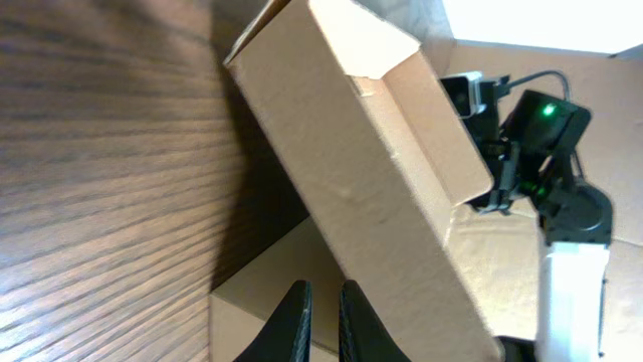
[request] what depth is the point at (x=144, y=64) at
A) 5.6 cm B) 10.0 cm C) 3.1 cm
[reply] B
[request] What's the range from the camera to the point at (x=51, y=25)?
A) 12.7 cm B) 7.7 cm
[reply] B
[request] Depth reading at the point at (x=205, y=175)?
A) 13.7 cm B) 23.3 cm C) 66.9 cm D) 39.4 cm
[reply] A
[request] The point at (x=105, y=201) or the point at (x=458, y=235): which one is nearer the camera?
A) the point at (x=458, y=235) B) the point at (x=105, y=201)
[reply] B
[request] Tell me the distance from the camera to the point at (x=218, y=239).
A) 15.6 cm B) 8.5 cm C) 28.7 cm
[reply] A
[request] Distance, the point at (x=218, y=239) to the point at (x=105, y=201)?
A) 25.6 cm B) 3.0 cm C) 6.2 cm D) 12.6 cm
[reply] C
